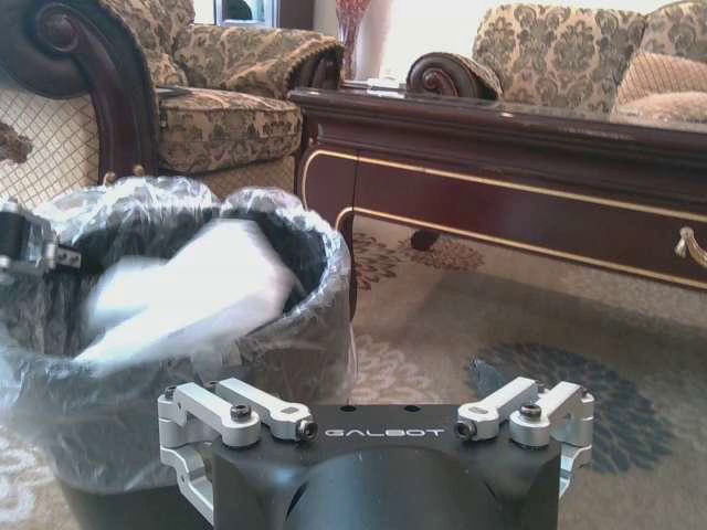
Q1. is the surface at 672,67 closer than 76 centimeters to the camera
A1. no

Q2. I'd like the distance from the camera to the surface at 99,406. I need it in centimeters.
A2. 20.8 centimeters

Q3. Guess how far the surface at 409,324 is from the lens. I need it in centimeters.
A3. 106.1 centimeters

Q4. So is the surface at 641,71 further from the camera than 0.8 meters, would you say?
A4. yes

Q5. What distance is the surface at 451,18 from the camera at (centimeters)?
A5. 254.6 centimeters

